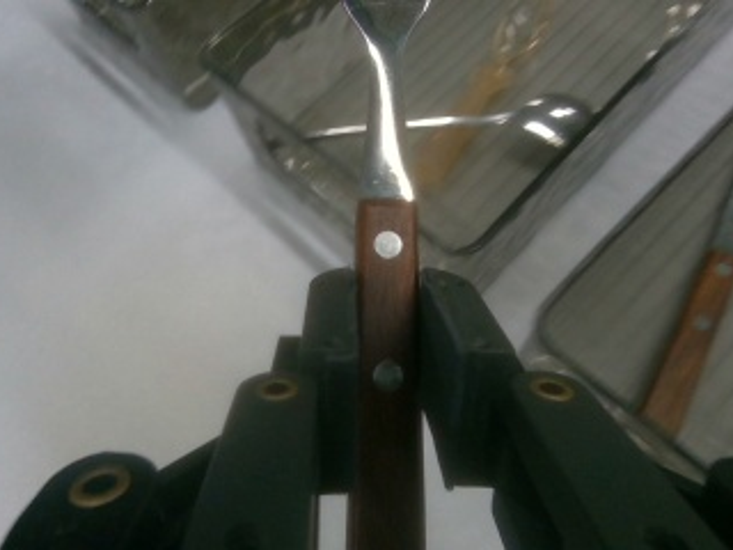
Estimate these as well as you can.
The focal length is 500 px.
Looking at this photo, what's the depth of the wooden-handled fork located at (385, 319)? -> 8.8 centimetres
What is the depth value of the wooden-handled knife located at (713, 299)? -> 22.6 centimetres
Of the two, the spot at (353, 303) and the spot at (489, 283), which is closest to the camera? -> the spot at (353, 303)
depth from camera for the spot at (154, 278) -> 26.2 centimetres
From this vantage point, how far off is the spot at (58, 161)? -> 30.1 centimetres
